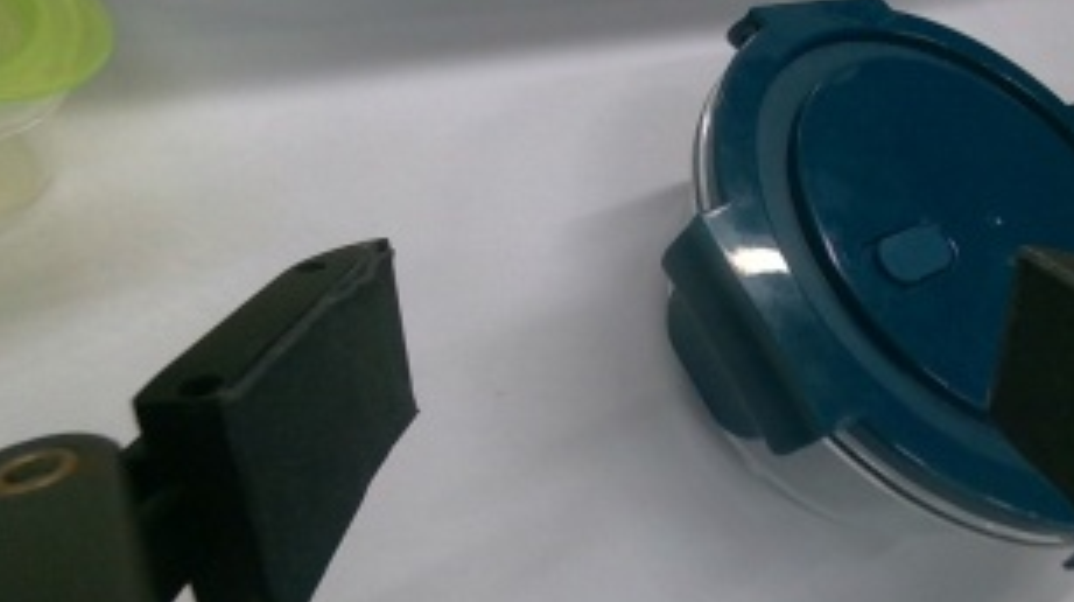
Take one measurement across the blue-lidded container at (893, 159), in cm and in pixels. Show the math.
Physical span ≈ 14.0 cm
Opposite edges: (803, 495), (1020, 67)
Apparent span = √((1020 - 803)² + (495 - 67)²) = 480 px
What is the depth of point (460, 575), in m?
0.166
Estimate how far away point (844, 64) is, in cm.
19.5
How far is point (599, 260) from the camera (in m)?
0.222
